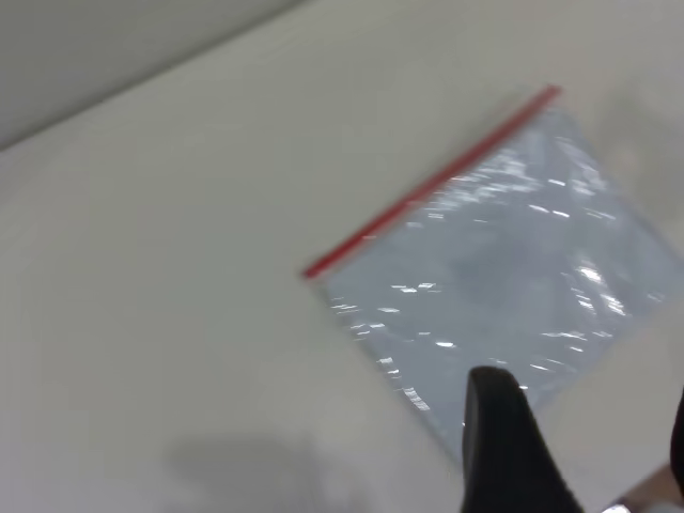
Operator: Would you say the bag at 513,257 sits under 2 metres away from the camera? Write 1 for yes and 0 for no.
Robot: 1
Operator: Camera-to-pixel 195,478 range? In m, please.
Robot: The camera is 0.57 metres from pixel 195,478.
Operator: Tell me the depth offset from pixel 56,399 to pixel 522,32. In m, please.
Robot: 0.13 metres behind.
Operator: Which is nearer to us in this shot, pixel 630,185 or pixel 299,455?
Robot: Pixel 299,455 is nearer.
Operator: Estimate depth: pixel 500,257. In m, please.
Robot: 0.64 metres.
Operator: Quick check: how far is pixel 299,455 from the bag at 513,257? In m, please.
Robot: 0.28 metres or so.
Operator: More than 1 metre between the camera and pixel 345,26? Write 1 for yes and 0 for no.
Robot: 0
